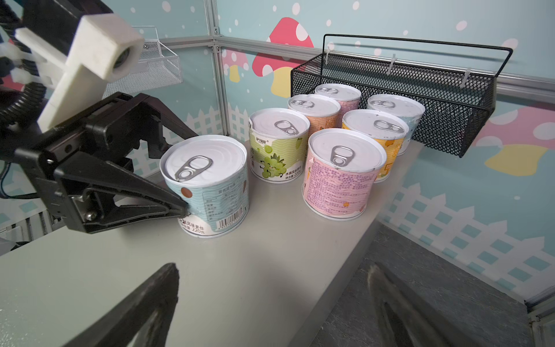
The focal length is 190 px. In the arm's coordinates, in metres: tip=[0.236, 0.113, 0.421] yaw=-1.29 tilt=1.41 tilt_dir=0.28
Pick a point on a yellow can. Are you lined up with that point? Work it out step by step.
Yellow can: pixel (384, 127)
Going straight down, the gripper lands at: (266, 328)
Offset right in the image ≈ 0.137 m
Offset up in the image ≈ 0.167 m
Image right, in the arm's axes = (cos(yaw), sin(yaw)) = (cos(-1.29), sin(-1.29)) = (0.277, -0.961)
Image up, in the arm's axes = (-sin(yaw), cos(yaw)) = (0.961, 0.277)
Move = offset right × image right + offset up × image up = 0.137 × (0.277, -0.961) + 0.167 × (0.961, 0.277) = (0.198, -0.085) m
Goal = tip + move = (0.236, 0.113) + (0.198, -0.085) = (0.434, 0.028) m
Length of the move = √(0.198² + (-0.085)²) = 0.215 m
Lined up (within 0.02 m)? 0.215 ≥ 0.02, so no
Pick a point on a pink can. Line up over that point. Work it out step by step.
Pink can: pixel (347, 157)
Going straight down, the gripper lands at: (266, 328)
Offset right in the image ≈ 0.073 m
Offset up in the image ≈ 0.106 m
Image right, in the arm's axes = (cos(yaw), sin(yaw)) = (cos(-1.29), sin(-1.29)) = (0.277, -0.961)
Image up, in the arm's axes = (-sin(yaw), cos(yaw)) = (0.961, 0.277)
Move = offset right × image right + offset up × image up = 0.073 × (0.277, -0.961) + 0.106 × (0.961, 0.277) = (0.122, -0.041) m
Goal = tip + move = (0.236, 0.113) + (0.122, -0.041) = (0.358, 0.072) m
Length of the move = √(0.122² + (-0.041)²) = 0.129 m
Lined up already (within 0.02 m)? 0.129 ≥ 0.02, so no
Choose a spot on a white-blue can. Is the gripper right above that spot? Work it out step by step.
White-blue can: pixel (203, 165)
Going straight down, the gripper lands at: (266, 328)
Offset right in the image ≈ -0.057 m
Offset up in the image ≈ 0.089 m
Image right, in the arm's axes = (cos(yaw), sin(yaw)) = (cos(-1.29), sin(-1.29)) = (0.277, -0.961)
Image up, in the arm's axes = (-sin(yaw), cos(yaw)) = (0.961, 0.277)
Move = offset right × image right + offset up × image up = -0.057 × (0.277, -0.961) + 0.089 × (0.961, 0.277) = (0.070, 0.079) m
Goal = tip + move = (0.236, 0.113) + (0.070, 0.079) = (0.306, 0.192) m
Length of the move = √(0.070² + 0.079²) = 0.106 m
Lined up (within 0.02 m)? 0.106 ≥ 0.02, so no
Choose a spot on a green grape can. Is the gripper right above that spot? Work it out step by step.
Green grape can: pixel (280, 127)
Going straight down, the gripper lands at: (266, 328)
Offset right in the image ≈ 0.012 m
Offset up in the image ≈ 0.163 m
Image right, in the arm's axes = (cos(yaw), sin(yaw)) = (cos(-1.29), sin(-1.29)) = (0.277, -0.961)
Image up, in the arm's axes = (-sin(yaw), cos(yaw)) = (0.961, 0.277)
Move = offset right × image right + offset up × image up = 0.012 × (0.277, -0.961) + 0.163 × (0.961, 0.277) = (0.160, 0.034) m
Goal = tip + move = (0.236, 0.113) + (0.160, 0.034) = (0.396, 0.147) m
Length of the move = √(0.160² + 0.034²) = 0.164 m
Lined up (within 0.02 m)? 0.164 ≥ 0.02, so no
